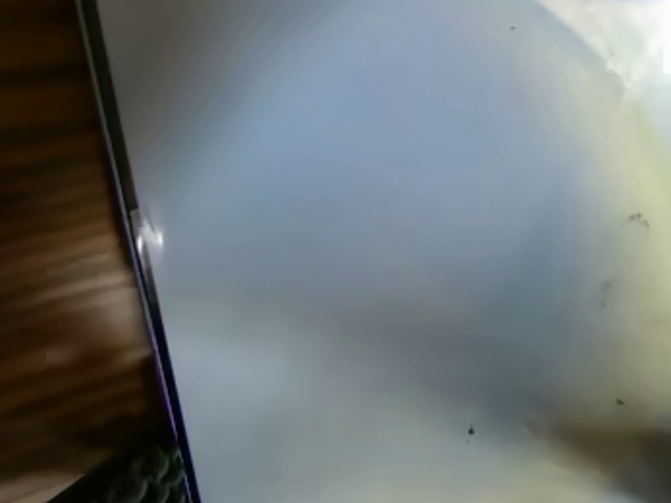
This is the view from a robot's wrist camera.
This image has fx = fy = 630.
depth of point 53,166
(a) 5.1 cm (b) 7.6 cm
b
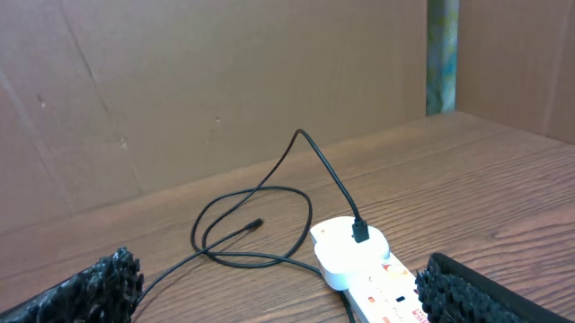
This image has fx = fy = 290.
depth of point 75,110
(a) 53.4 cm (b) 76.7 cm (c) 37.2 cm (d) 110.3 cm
a
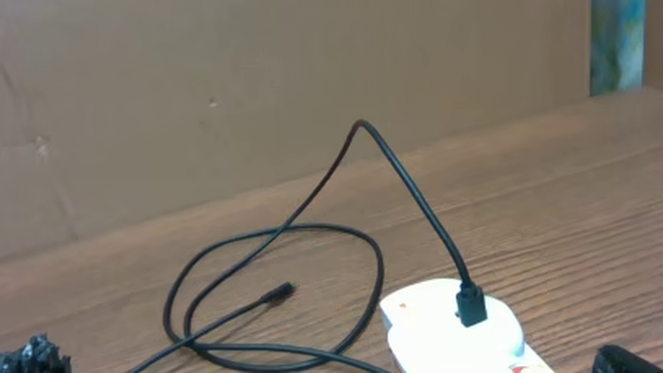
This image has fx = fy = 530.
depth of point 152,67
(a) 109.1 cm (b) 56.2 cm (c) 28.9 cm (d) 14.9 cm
b
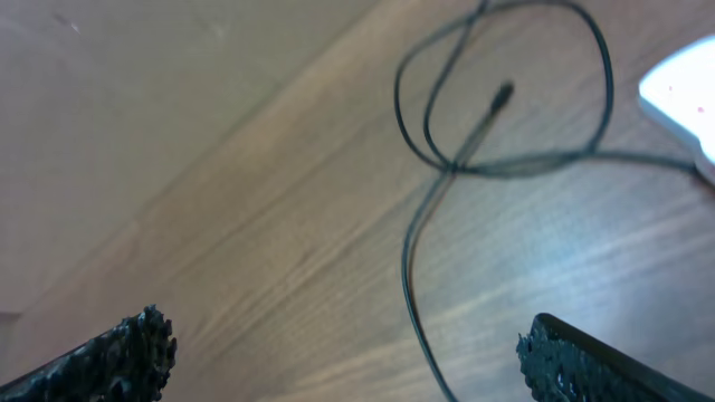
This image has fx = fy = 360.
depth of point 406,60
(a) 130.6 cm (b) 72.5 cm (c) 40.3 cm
c
